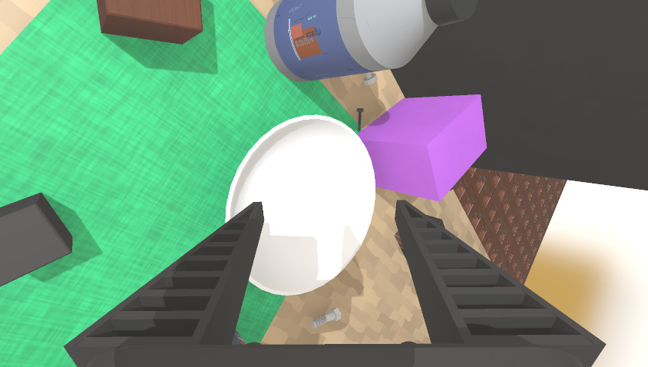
Relative to the camera, the block at pixel x=29, y=237 sits at a depth of 15.1 centimetres.
The vector from the bowl at pixel x=305, y=202 to the block at pixel x=29, y=237 has a length of 19.2 centimetres.
As the crow flies, the bottle at pixel x=353, y=34 to the bolt at pixel x=359, y=117 is 14.6 centimetres.
Looking at the bottle at pixel x=353, y=34 and the bowl at pixel x=305, y=202, what sits nearer the lens is the bottle.
The spot at x=282, y=331 has a depth from the camera of 30.8 centimetres.
Measured from the camera, the closer of the bolt at pixel x=359, y=117 and the spot at x=438, y=56 is the bolt at pixel x=359, y=117.
